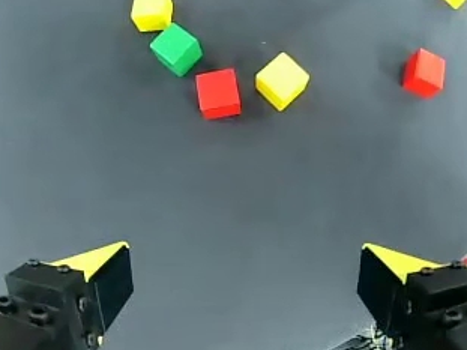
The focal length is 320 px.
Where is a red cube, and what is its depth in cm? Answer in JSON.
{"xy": [218, 92], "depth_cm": 24.0}
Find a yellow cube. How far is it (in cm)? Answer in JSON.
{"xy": [281, 80], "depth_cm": 24.0}
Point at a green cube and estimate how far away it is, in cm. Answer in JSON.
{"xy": [174, 47], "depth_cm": 25.0}
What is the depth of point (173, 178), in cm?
25.6
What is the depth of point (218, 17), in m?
0.288
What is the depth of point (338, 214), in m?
0.245
